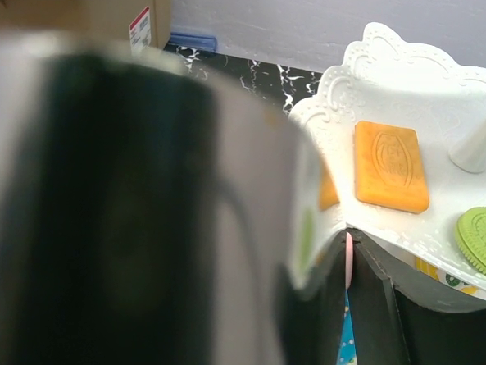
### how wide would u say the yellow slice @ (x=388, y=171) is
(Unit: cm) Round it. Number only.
4

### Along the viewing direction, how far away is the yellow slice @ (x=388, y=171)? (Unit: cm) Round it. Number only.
18

